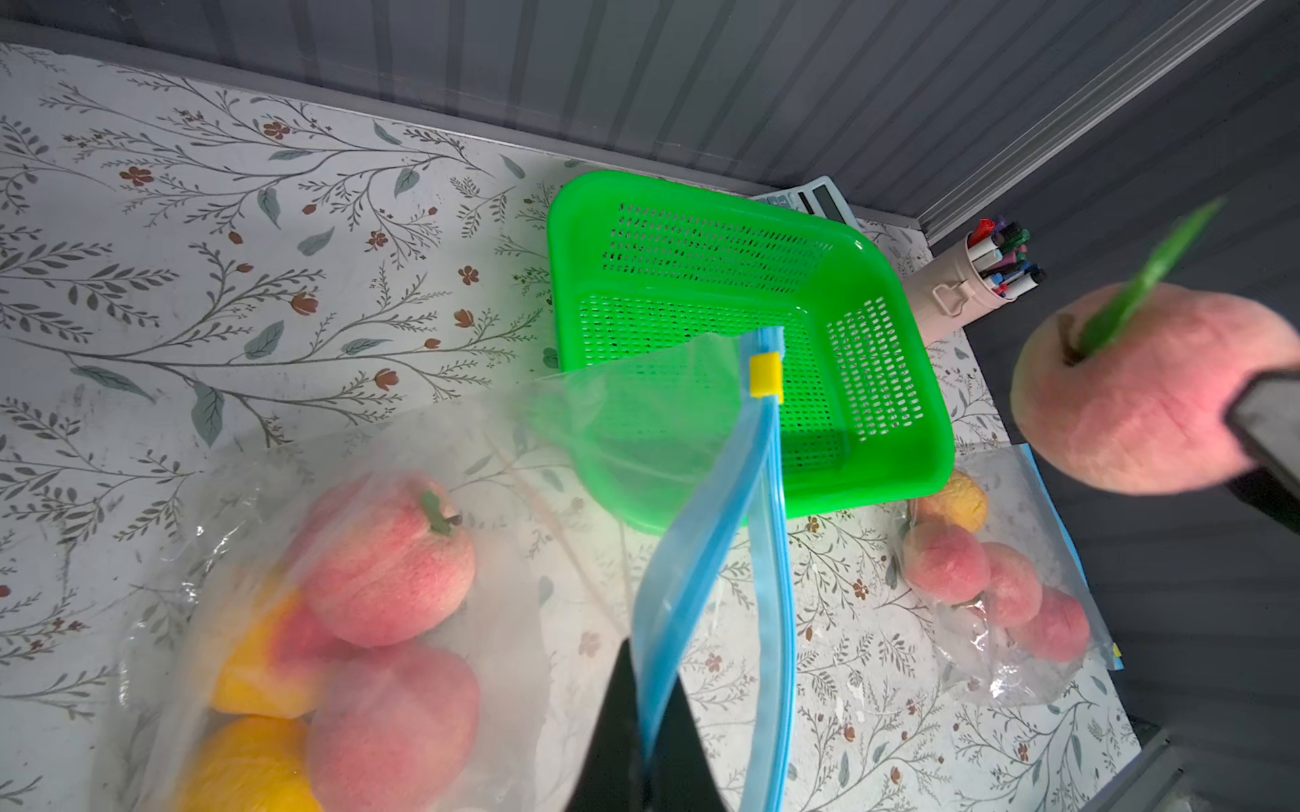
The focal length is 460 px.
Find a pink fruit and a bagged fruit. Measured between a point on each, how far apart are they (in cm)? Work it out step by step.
Pink fruit: at (945, 562), depth: about 43.8 cm
Bagged fruit: at (986, 556), depth: about 45.6 cm
Difference across the image: about 5.2 cm
Depth difference = 45.6 - 43.8 = 1.8 cm
Distance = sqrt(difference across the image^2 + depth difference^2) = sqrt(5.2^2 + 1.8^2) = 5.5 cm
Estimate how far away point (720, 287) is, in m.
0.483
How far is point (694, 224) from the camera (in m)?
0.401
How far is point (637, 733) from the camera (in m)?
0.069
